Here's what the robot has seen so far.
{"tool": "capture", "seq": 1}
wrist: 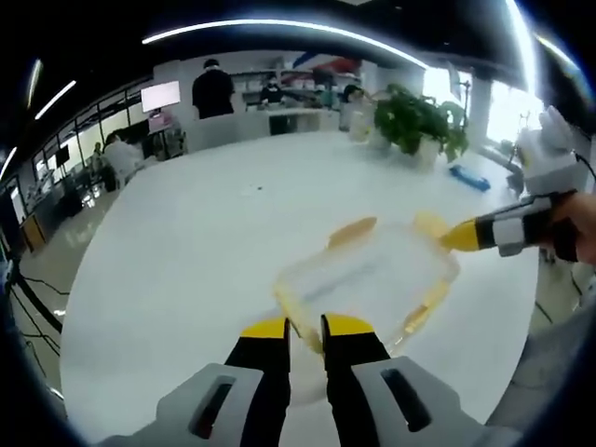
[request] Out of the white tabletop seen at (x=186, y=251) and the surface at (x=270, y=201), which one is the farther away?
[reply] The surface at (x=270, y=201)
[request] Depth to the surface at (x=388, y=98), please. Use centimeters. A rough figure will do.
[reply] Approx. 54 cm
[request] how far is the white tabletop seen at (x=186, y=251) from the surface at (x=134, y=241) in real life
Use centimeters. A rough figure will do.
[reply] Approx. 16 cm
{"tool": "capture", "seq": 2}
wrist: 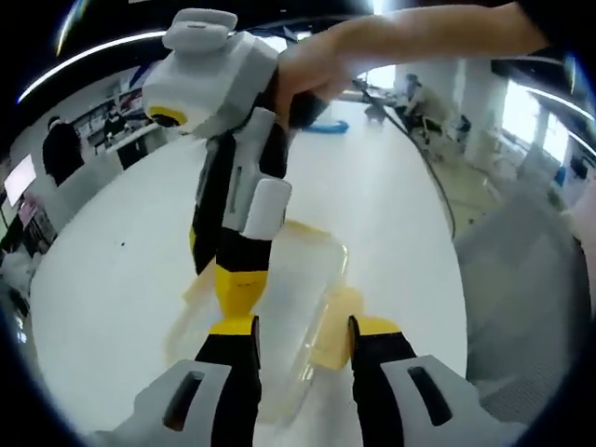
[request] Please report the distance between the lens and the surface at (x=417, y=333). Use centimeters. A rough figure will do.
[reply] Approx. 17 cm
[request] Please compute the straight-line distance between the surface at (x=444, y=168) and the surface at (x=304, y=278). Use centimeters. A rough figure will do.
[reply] Approx. 303 cm
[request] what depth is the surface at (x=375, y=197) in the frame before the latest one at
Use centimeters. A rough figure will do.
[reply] Approx. 41 cm
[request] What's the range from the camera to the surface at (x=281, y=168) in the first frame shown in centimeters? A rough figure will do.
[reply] Approx. 56 cm
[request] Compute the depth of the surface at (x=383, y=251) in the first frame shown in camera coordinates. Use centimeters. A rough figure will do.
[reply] Approx. 28 cm
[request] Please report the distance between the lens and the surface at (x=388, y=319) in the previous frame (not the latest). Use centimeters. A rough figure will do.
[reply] Approx. 19 cm
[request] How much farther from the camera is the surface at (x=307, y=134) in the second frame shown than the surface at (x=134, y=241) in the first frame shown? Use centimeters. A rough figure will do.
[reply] 37 cm
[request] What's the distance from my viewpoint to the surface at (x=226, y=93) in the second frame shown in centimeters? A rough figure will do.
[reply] Approx. 7 cm
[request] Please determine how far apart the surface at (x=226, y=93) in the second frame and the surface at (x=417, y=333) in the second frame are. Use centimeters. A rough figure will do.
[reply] Approx. 26 cm
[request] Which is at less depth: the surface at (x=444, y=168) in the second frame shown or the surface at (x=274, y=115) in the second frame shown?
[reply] The surface at (x=274, y=115) in the second frame shown
